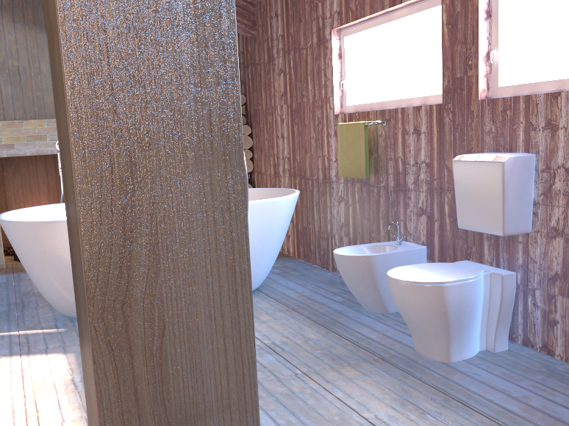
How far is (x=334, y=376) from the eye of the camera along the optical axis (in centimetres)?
283

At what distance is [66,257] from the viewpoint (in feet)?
11.9

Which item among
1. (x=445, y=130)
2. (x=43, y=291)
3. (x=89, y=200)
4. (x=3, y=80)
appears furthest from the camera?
(x=3, y=80)

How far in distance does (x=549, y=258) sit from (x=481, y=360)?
0.54 metres

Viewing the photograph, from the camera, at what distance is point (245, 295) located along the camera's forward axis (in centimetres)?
103

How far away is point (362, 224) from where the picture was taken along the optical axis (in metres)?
4.45

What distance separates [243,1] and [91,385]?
5.32 m

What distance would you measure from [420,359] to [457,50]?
1.57 meters

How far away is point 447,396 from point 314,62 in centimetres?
301

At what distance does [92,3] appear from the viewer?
2.95ft

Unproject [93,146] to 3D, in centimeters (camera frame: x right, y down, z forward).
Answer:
(-27, -9, 92)

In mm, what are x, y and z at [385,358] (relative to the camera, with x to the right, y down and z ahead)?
(468, 677, 3021)

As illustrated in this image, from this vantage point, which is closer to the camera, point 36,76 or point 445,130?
point 445,130

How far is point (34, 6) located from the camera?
19.2ft

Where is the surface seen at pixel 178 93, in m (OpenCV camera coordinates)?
(-0.16, -0.17, 0.96)

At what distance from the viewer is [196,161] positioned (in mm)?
977

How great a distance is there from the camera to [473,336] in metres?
2.98

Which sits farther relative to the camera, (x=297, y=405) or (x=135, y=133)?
(x=297, y=405)

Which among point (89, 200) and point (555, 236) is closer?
point (89, 200)

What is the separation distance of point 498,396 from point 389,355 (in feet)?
2.04

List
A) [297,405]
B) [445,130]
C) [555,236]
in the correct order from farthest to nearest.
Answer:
1. [445,130]
2. [555,236]
3. [297,405]

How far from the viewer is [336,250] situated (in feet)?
12.5

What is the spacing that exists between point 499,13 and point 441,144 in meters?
0.72
